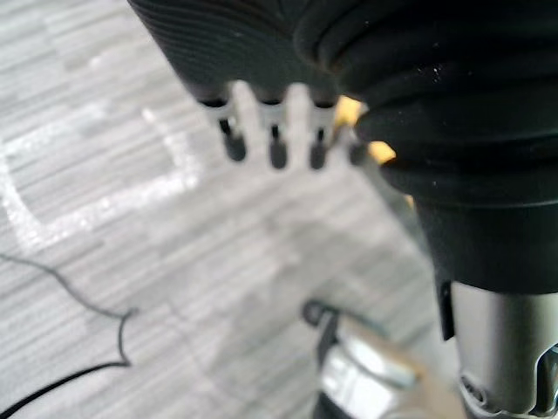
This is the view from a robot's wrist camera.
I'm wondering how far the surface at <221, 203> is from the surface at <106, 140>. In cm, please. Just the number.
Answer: 31.3
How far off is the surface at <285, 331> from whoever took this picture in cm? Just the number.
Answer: 49.1
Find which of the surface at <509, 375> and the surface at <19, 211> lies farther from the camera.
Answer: surface at <19, 211>
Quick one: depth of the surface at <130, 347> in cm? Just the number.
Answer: 47.2
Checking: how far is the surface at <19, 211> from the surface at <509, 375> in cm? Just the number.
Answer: 78.7
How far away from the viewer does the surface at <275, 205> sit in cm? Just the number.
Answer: 57.1
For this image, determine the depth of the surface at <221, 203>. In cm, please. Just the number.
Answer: 57.0
